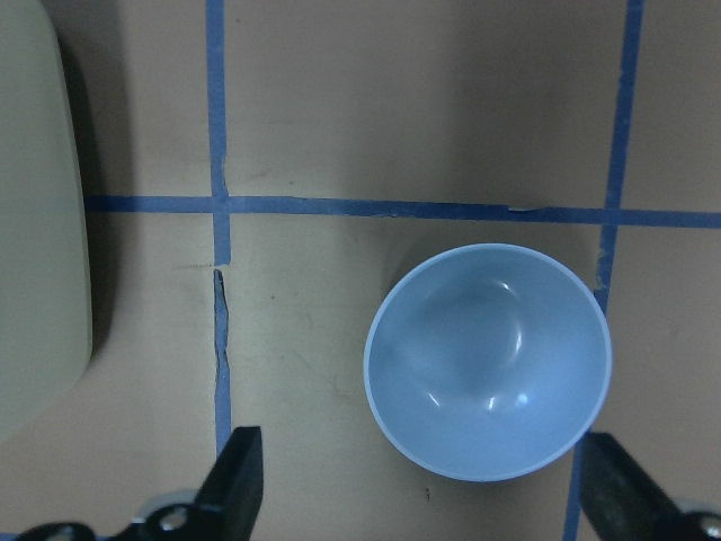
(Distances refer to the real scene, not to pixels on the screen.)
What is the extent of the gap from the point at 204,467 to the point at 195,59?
266 mm

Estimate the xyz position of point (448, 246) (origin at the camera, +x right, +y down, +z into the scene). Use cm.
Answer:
(5.4, -1.7, 33.2)

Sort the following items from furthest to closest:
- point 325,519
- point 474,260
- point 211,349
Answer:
point 325,519 → point 211,349 → point 474,260

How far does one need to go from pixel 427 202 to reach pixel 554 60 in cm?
11.0

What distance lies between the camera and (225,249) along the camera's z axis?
32.9 centimetres

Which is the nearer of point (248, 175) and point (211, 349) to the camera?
point (248, 175)

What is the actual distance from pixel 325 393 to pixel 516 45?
0.811 feet

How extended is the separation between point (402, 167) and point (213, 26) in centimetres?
13.6

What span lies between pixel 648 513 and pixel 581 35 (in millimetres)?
277

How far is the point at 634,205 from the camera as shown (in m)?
0.324

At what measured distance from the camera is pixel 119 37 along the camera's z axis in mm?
302

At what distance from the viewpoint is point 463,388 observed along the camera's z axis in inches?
13.49

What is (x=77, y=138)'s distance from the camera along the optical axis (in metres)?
0.313

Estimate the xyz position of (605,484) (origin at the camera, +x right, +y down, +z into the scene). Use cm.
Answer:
(6.1, 5.3, 13.1)

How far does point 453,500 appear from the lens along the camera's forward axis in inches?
14.57

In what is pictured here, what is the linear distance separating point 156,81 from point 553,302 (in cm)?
26.8

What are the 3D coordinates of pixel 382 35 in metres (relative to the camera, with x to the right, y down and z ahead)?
(0.011, -0.137, 0.302)

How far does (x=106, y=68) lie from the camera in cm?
30.6

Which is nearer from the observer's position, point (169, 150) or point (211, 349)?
point (169, 150)

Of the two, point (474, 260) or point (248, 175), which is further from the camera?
point (248, 175)

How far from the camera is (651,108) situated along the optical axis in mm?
311

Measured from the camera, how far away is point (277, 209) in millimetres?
324

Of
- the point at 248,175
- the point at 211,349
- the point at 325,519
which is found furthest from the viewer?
the point at 325,519
